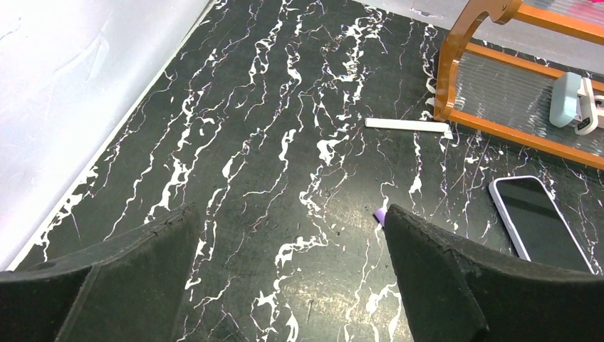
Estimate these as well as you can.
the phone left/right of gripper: right
